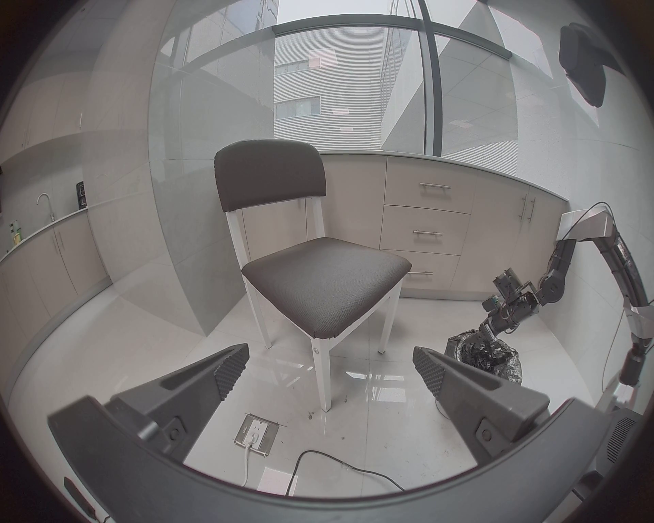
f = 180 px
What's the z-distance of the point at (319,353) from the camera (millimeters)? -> 326 millimeters
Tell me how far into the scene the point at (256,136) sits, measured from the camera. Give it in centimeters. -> 97.6 centimeters
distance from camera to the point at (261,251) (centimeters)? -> 101.1 centimeters
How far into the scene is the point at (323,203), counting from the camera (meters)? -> 0.833 meters
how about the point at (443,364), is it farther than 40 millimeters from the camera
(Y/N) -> Y
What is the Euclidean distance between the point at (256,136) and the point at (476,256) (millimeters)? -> 1520 millimeters
